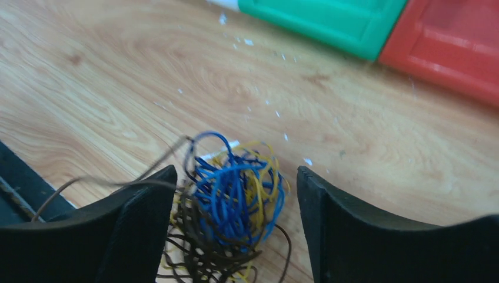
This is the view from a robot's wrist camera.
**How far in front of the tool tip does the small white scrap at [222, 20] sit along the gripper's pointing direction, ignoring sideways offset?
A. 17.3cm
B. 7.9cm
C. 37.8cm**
A

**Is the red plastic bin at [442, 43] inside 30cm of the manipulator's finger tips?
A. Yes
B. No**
A

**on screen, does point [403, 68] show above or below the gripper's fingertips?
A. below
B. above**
B

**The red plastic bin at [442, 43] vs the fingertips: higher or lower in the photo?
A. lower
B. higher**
B

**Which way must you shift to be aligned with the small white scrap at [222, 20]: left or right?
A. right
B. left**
B

